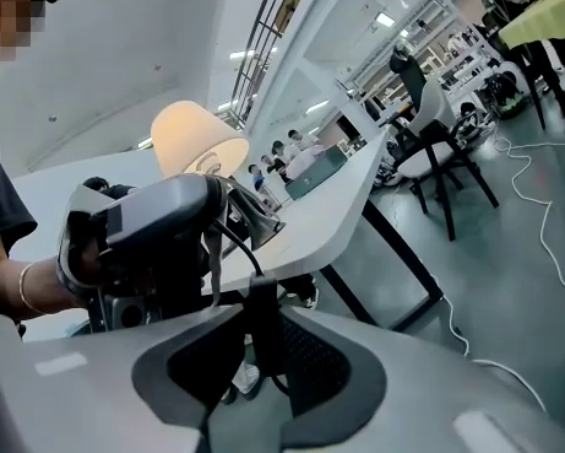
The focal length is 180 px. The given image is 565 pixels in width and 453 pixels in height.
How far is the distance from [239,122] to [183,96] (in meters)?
2.227

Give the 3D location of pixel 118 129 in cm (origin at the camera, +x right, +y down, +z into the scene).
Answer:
(-489.8, -288.4, 390.3)

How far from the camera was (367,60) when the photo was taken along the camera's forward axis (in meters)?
2.089

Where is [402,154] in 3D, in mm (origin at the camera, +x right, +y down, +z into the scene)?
(902, -522, 1204)

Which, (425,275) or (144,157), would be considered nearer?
(425,275)

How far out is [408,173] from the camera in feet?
3.112

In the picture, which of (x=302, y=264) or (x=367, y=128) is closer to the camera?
(x=302, y=264)

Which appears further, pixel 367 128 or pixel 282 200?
pixel 367 128

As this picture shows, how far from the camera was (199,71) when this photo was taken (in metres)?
3.822

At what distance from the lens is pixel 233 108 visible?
14.467 feet

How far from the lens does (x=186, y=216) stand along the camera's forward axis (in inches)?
3.49

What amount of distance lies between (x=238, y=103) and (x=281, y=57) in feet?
7.558

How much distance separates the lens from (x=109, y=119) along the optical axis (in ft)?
11.200

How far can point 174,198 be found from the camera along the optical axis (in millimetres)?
87

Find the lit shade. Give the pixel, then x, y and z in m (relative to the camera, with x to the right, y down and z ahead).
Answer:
(197, 140), at (-0.149, -0.153, 0.289)

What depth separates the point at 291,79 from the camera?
109.10 inches

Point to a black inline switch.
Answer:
[254, 312]

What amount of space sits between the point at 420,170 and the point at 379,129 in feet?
6.990

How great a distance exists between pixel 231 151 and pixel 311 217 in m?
0.268
